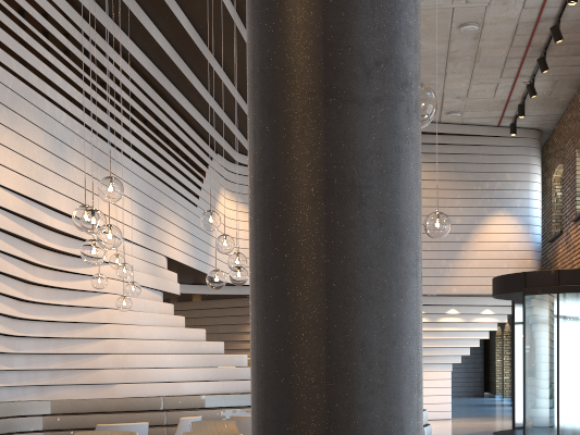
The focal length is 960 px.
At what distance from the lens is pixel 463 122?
19999mm

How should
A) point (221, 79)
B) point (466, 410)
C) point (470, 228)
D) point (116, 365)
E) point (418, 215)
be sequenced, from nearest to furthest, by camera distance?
1. point (418, 215)
2. point (116, 365)
3. point (221, 79)
4. point (470, 228)
5. point (466, 410)

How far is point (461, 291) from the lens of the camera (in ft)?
65.1

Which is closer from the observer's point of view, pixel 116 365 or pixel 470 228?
pixel 116 365

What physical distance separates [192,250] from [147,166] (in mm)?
2716

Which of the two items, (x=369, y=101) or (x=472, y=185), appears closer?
(x=369, y=101)

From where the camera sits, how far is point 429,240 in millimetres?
19930

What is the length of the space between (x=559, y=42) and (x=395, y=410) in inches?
560

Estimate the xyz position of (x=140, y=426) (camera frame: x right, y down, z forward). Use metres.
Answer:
(-1.40, 1.94, 8.81)

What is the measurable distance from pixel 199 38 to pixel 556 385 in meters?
7.66

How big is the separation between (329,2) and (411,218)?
454mm

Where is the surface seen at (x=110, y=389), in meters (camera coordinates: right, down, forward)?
(-2.16, 2.05, 11.38)

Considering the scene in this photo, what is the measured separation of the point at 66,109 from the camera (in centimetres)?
1040

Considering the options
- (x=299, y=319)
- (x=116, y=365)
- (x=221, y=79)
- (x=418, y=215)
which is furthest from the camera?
(x=221, y=79)

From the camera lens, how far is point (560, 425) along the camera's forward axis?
15122 mm

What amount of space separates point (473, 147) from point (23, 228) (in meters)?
12.8

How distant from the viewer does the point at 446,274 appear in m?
19.9

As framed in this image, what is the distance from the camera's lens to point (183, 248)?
15.2m

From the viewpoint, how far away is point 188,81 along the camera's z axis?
1452cm

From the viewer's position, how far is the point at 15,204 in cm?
896

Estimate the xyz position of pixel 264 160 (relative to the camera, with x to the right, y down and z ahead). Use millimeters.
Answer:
(-51, -114, 2029)

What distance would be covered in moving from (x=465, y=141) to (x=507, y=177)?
3.83 ft
